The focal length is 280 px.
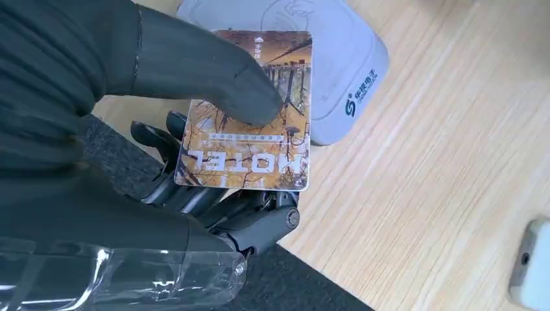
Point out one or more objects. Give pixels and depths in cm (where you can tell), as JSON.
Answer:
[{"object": "pale wooden counter", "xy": [415, 182], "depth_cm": 20.4}, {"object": "brown-and-gold printed hotel card", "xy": [250, 148]}]

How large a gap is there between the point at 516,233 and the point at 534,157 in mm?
66

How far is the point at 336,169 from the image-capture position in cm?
18.6

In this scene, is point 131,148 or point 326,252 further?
point 131,148

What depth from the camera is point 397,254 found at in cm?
20.2

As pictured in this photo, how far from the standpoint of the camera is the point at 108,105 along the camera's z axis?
6.14 inches

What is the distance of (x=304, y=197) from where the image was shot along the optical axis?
182 millimetres

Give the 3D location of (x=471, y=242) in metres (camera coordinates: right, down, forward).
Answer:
(0.154, 0.067, 0.219)

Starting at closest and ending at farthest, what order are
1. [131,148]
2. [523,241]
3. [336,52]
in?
[336,52], [523,241], [131,148]

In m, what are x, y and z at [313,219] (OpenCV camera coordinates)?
(0.025, 0.041, 0.185)

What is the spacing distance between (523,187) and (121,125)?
0.304m

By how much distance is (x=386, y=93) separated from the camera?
0.194 meters

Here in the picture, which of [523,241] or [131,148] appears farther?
[131,148]

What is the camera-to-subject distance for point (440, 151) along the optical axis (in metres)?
0.209

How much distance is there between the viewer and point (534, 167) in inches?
9.17

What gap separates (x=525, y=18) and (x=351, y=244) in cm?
22.8

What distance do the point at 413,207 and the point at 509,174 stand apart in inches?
3.74

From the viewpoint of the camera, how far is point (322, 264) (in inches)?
7.38
